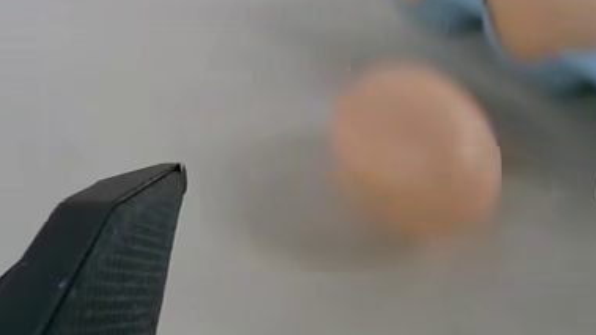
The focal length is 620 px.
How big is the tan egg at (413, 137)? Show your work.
True span ≈ 4.4 cm
Edges: (402, 63), (429, 234)
Span in pixels = √((429 − 402)² + (234 − 63)²) = 173 px
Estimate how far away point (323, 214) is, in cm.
16.3
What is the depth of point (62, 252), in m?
0.07
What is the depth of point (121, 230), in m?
0.08
